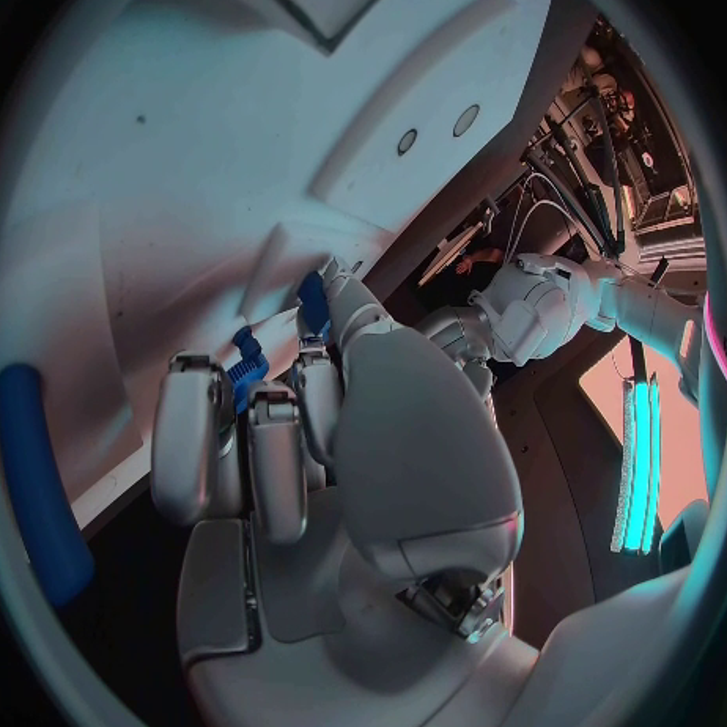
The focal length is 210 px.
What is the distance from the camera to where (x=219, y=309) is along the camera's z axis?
85 mm

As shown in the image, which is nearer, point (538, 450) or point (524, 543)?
point (524, 543)

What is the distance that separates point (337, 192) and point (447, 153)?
0.092 m

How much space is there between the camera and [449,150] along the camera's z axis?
0.105 metres

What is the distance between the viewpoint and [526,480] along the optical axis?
4.804 feet

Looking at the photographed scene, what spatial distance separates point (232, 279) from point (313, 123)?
0.194ft

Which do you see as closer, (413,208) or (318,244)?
(318,244)

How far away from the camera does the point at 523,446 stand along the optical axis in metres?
1.764

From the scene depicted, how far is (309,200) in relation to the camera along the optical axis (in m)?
0.077

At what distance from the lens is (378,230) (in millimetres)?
148

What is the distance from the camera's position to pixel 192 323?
75 mm

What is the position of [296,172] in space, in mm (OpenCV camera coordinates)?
(-23, -54, 61)

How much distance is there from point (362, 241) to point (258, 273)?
0.080m

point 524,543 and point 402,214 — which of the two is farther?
point 524,543

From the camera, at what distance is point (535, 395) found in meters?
2.055

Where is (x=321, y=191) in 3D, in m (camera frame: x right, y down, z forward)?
(-0.016, -0.055, 0.073)

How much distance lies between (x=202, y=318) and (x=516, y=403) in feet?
9.958

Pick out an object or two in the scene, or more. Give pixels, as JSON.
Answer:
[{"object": "blue cylinder", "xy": [35, 487]}]
